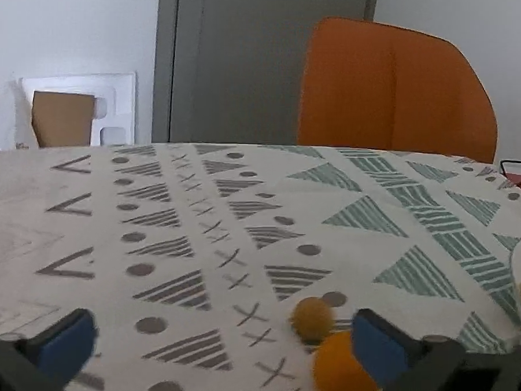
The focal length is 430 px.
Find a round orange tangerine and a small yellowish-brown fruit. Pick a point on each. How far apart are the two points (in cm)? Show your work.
Round orange tangerine: pixel (339, 373), depth ≈ 20.3 cm
Small yellowish-brown fruit: pixel (312, 317), depth ≈ 25.2 cm
Difference in the image plane ≈ 1.9 cm
Depth difference = 25.2 - 20.3 = 4.9 cm
Straight-line distance = √(difference in the image plane² + depth difference²) = √(1.9² + 4.9²) = 5.3 cm
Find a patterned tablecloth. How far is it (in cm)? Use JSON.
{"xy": [171, 231], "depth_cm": 33.9}
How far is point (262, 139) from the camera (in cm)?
183.2
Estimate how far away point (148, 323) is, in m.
0.25
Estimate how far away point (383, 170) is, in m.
0.49
